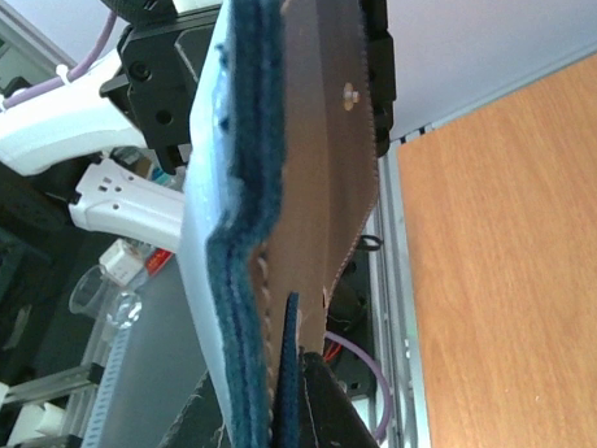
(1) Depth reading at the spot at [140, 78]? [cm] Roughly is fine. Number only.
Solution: 18
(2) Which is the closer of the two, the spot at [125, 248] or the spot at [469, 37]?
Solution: spot at [469, 37]
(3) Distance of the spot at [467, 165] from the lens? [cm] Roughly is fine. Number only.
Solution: 61
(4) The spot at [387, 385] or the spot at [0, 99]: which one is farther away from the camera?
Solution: spot at [387, 385]
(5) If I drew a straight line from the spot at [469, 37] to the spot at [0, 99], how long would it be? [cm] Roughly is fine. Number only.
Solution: 55
